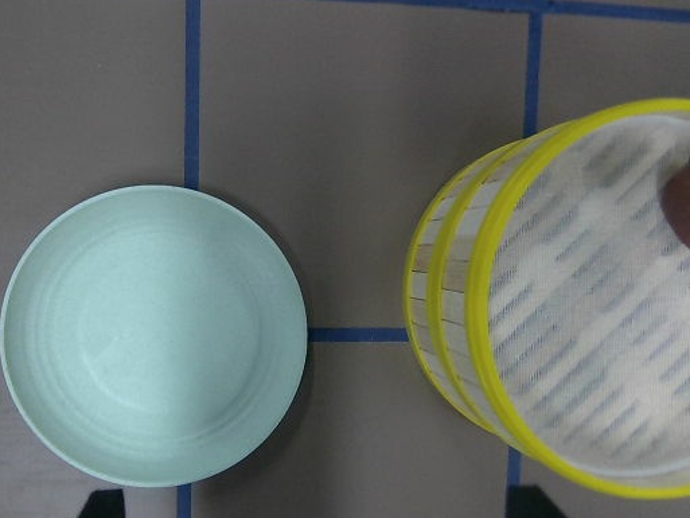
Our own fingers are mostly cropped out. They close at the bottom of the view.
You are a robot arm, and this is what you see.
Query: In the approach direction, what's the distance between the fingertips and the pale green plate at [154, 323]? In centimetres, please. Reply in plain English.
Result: The forward offset of the pale green plate at [154, 323] from the gripper's fingertips along the gripper's axis is 27.2 cm.
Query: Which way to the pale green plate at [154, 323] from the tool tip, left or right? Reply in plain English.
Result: Horizontally, the pale green plate at [154, 323] is offset from the gripper to the left.
